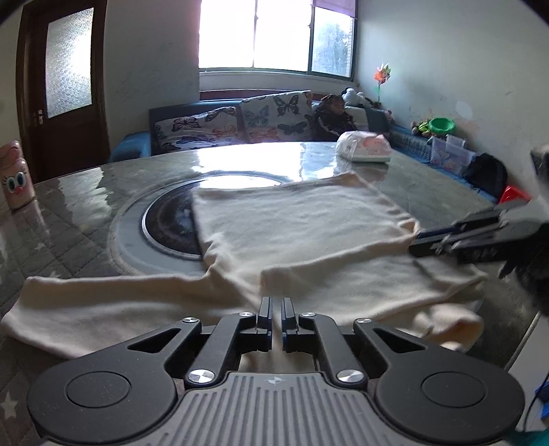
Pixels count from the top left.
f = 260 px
[request] Is it pixel 76,153 or pixel 409,92 that's farther from the camera?
[reply] pixel 409,92
[request] Can the camera see the dark round inset right now? Answer yes or no.
[reply] yes
[request] Find a sofa and give the pixel.
[reply] 240,124
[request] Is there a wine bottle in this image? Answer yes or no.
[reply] no
[request] Please estimate how far pixel 370,183 lies from pixel 213,247.
[reply] 34.4 centimetres
